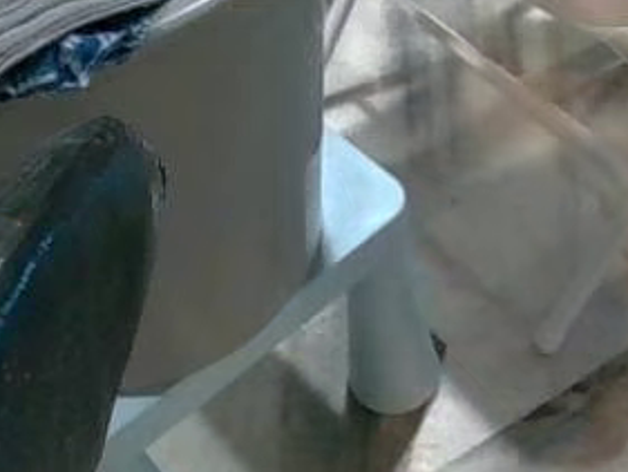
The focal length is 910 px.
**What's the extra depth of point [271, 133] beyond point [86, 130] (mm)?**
354

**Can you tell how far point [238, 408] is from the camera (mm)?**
882

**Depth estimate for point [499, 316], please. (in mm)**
913

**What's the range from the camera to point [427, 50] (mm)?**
1125

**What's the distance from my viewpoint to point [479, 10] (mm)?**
1164

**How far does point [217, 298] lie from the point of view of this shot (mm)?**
538

